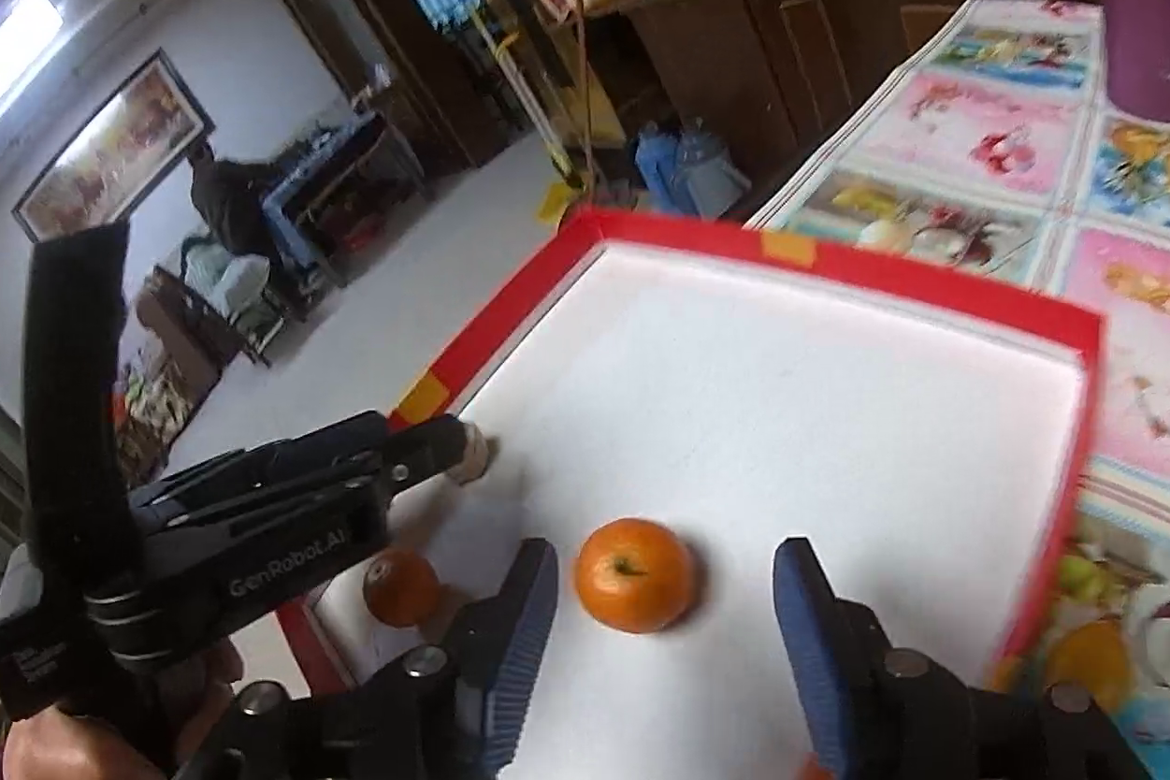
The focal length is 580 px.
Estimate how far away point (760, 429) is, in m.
0.21
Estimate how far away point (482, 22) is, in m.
1.80
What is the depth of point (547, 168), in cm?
273.5
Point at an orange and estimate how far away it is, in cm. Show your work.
Position in the image: (633, 575)
Endpoints: (590, 535), (681, 619)
Size in the image = sqrt((681 - 590)^2 + (619 - 535)^2) = 124 px
Physical size ≈ 3.7 cm
Depth = focal length * physical size / size in the image = 580 * 3.7 / 124 = 17.3 cm
